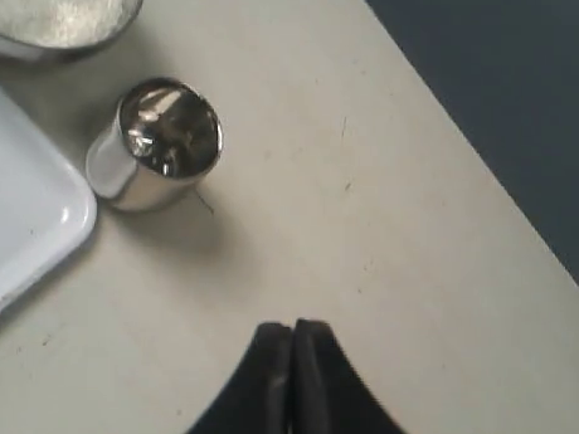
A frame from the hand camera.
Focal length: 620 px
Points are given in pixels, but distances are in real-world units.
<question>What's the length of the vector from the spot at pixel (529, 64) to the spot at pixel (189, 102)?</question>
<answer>574 mm.</answer>
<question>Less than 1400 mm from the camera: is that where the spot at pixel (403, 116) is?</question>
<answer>Yes.</answer>
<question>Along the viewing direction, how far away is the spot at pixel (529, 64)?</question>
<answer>802 mm.</answer>
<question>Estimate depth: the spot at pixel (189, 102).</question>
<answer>385 mm.</answer>
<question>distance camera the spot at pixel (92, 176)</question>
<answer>394 mm.</answer>
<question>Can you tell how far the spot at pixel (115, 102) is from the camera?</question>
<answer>432 mm.</answer>
